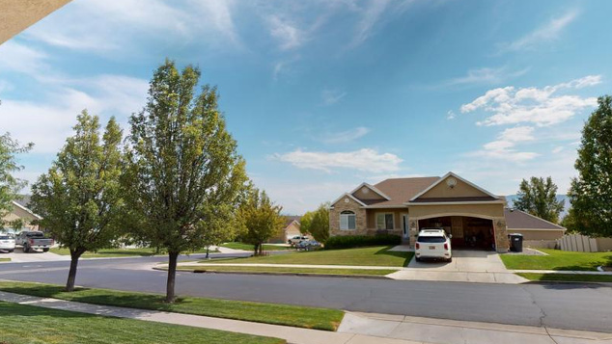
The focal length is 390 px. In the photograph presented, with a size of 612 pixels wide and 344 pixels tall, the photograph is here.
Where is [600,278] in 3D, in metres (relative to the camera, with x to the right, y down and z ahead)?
(11.84, 4.26, 16.65)

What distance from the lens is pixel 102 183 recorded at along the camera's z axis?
562 inches

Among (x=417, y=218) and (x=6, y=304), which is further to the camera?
(x=417, y=218)

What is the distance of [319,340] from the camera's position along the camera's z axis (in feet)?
26.3

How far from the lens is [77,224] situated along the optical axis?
14139 millimetres

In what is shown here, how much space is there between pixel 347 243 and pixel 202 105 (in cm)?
2324

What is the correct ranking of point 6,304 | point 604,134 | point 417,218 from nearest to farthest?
point 6,304 → point 604,134 → point 417,218

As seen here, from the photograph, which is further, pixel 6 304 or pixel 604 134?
pixel 604 134

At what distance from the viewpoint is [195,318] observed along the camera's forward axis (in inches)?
393

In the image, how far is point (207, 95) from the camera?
42.1ft

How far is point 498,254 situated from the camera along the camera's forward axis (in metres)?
26.1

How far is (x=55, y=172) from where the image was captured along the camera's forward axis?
14.1 m

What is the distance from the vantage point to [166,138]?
1235 cm

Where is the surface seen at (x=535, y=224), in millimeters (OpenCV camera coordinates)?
(21519, 4796, 38351)

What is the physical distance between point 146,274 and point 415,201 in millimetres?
19231

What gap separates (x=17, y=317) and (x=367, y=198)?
2937 cm

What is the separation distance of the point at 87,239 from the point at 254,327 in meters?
8.52

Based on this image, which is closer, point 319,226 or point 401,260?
point 401,260

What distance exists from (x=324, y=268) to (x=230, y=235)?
386 inches

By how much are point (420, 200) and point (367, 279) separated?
44.5 feet

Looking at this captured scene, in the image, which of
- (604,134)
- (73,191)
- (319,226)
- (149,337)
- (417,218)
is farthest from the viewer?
(319,226)

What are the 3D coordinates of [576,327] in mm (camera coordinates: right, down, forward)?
(6136, 3504, 9452)

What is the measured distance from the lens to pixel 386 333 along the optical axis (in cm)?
874
